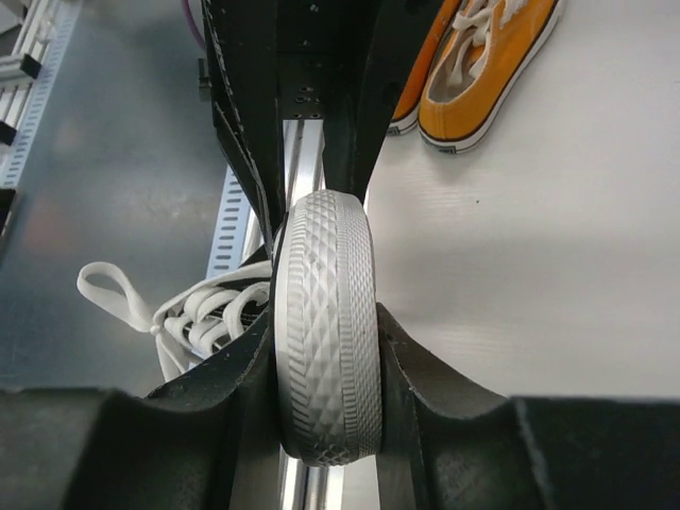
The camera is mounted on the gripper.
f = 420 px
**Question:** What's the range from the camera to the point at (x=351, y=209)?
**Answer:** The point at (x=351, y=209) has a depth from the camera of 130 mm.

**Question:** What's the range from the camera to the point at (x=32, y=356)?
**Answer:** The point at (x=32, y=356) has a depth from the camera of 479 mm.

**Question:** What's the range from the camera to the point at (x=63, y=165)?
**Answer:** The point at (x=63, y=165) has a depth from the camera of 563 mm.

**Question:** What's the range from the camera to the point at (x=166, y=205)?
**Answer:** The point at (x=166, y=205) has a depth from the camera of 490 mm.

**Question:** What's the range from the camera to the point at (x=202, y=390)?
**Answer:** The point at (x=202, y=390) has a depth from the camera of 77 mm.

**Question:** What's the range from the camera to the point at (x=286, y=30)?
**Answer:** The point at (x=286, y=30) has a depth from the camera of 143 mm.

